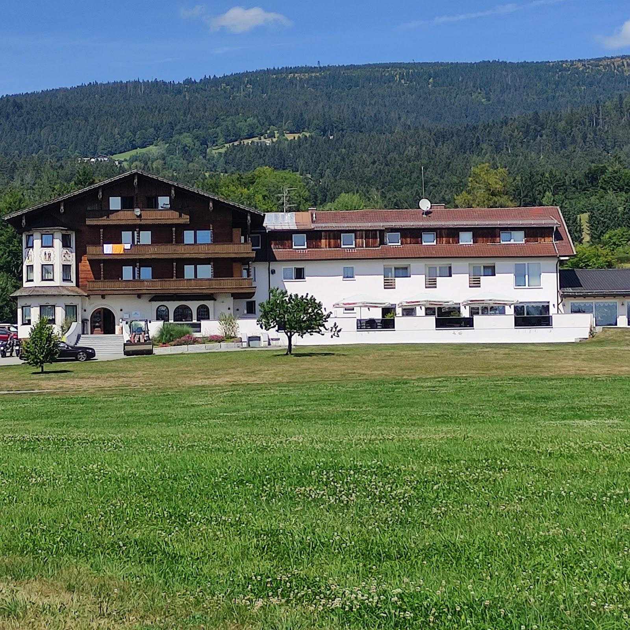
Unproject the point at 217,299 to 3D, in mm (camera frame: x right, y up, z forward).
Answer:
(-8141, 1299, 72188)

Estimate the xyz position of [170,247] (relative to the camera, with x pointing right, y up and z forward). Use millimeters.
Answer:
(-11877, 5590, 71125)

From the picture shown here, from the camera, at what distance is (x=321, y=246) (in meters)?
74.8

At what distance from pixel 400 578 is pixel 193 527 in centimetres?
243

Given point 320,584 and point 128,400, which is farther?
point 128,400

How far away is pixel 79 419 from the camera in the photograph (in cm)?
2208

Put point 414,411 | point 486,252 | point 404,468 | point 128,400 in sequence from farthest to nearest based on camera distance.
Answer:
point 486,252
point 128,400
point 414,411
point 404,468

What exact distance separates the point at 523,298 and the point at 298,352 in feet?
93.8

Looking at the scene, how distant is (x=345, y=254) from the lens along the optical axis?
74000mm

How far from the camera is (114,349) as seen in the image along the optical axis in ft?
203

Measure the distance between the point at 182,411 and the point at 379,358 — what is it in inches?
932

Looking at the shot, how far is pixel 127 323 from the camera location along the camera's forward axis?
2675 inches

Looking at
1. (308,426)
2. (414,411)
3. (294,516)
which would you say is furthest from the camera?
(414,411)

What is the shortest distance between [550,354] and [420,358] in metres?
7.36

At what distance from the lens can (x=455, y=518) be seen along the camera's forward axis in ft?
27.8

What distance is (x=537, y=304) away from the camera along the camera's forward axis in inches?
2874

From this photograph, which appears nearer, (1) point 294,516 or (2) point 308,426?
(1) point 294,516

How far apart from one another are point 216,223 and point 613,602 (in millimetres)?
67606

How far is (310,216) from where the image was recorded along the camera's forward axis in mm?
77312

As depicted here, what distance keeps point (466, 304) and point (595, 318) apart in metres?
10.9

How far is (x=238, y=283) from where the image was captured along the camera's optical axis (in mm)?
70562

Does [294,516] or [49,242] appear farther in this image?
[49,242]

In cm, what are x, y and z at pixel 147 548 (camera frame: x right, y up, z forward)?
(-153, -213, 786)
